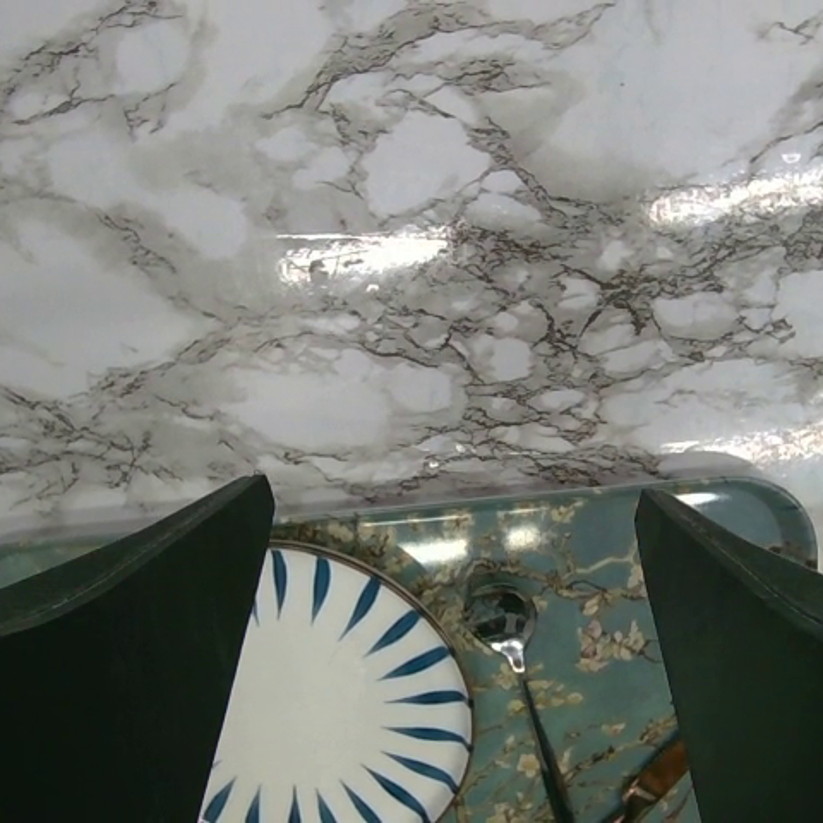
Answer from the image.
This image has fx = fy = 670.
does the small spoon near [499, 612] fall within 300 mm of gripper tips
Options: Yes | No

Yes

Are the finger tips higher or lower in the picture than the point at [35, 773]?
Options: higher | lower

higher

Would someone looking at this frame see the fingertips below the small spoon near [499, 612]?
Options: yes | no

no

